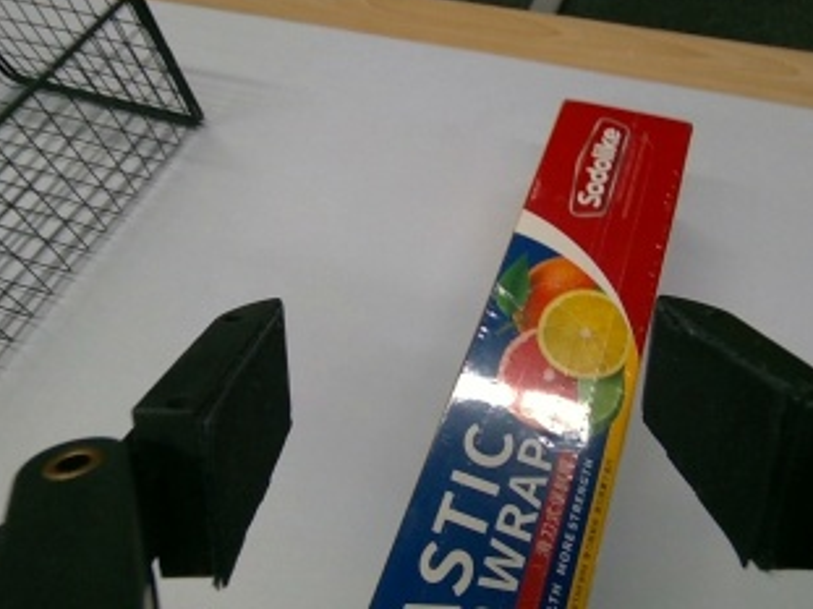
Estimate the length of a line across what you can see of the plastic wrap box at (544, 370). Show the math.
True size ≈ 5.0 cm
Edges: (472, 343), (631, 403)
Apparent size = √((631 - 472)² + (403 - 343)²) = 170 px
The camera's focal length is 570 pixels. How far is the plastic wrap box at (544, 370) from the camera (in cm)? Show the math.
Depth = focal length × true size / apparent size = 570 × 5.0 / 170 = 16.8 cm
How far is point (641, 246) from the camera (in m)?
0.194
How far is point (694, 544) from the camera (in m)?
0.198
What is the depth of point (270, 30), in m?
0.361
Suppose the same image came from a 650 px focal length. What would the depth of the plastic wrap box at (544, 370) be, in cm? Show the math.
Depth = focal length × true size / apparent size = 650 × 5.0 / 170 = 19.1 cm
